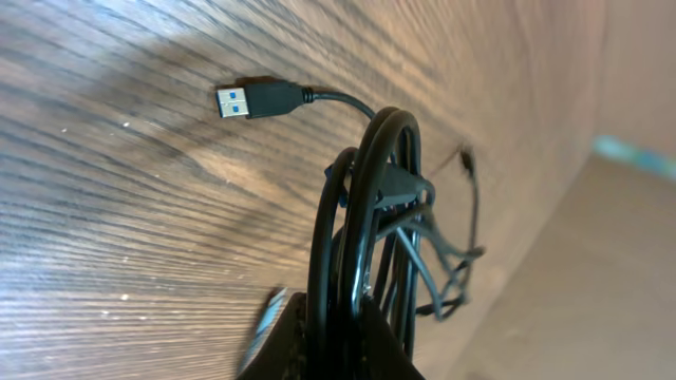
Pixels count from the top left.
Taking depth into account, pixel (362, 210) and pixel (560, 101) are 532 mm apart.
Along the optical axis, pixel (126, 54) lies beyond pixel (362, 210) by 48 mm.
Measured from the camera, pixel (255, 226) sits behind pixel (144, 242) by 43 mm.
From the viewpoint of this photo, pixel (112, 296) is 162 mm away.
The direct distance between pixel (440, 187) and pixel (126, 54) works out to 294 mm.
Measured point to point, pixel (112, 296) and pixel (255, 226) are 77 mm apart.
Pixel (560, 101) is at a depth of 487 mm.
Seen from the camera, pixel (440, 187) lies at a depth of 350 mm.
